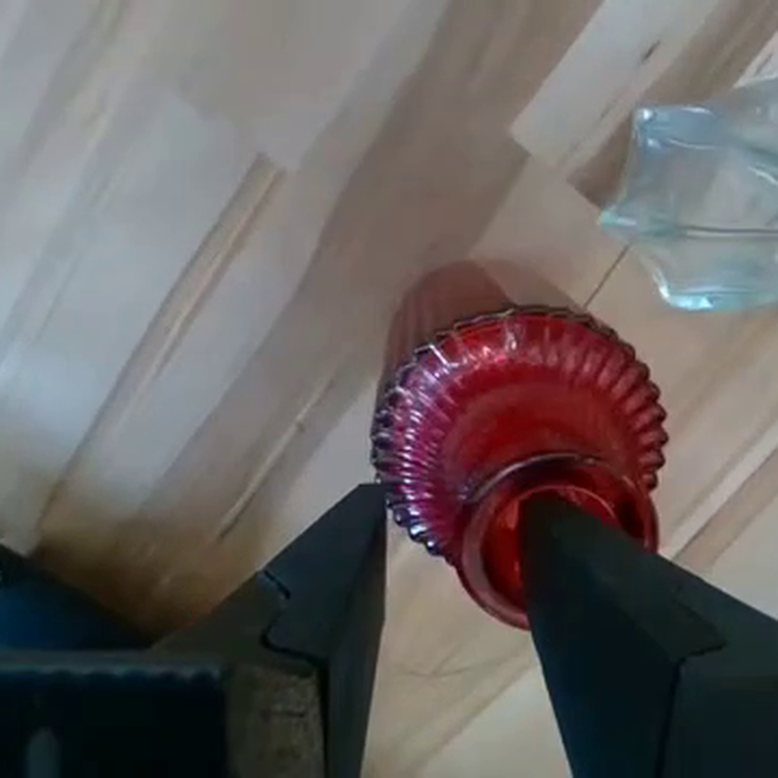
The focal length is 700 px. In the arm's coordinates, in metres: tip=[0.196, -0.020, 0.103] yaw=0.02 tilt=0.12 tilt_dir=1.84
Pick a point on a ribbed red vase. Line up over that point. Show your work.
Ribbed red vase: pixel (519, 413)
Spot straight below the gripper: (462, 517)
Offset right in the image ≈ 0.009 m
Offset up in the image ≈ 0.014 m
Image right, in the arm's axes = (cos(yaw), sin(yaw)) = (cos(0.02), sin(0.02)) = (1.000, 0.020)
Image up, in the arm's axes = (-sin(yaw), cos(yaw)) = (-0.020, 1.000)
Move = offset right × image right + offset up × image up = 0.009 × (1.000, 0.020) + 0.014 × (-0.020, 1.000) = (0.009, 0.014) m
Target = tip + move = (0.196, -0.020) + (0.009, 0.014) = (0.205, -0.006) m
Distance to move = √(0.009² + 0.014²) = 0.017 m
Lined up before moving (within 0.02 m)? 0.017 < 0.02, so yes
